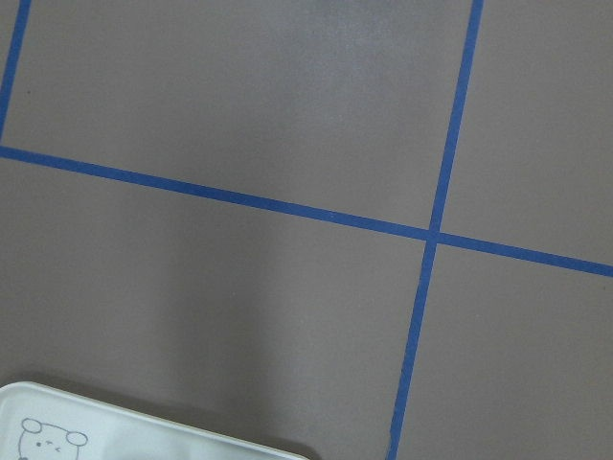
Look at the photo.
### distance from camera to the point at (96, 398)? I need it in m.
0.394 metres

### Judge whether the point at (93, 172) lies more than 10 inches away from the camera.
yep

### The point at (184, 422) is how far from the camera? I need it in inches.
15.5 inches

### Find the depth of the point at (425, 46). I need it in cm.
40.0 centimetres

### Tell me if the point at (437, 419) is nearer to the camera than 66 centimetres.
yep

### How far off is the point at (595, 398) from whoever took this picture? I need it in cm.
40.0 centimetres

